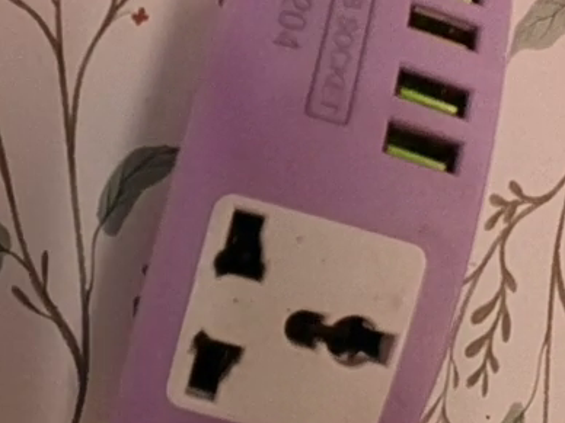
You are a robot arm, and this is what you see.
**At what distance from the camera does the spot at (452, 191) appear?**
roughly 7.6 cm

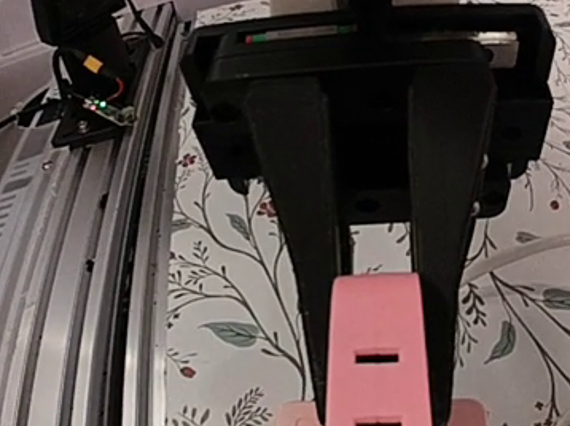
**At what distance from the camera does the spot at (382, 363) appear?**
roughly 8.6 cm

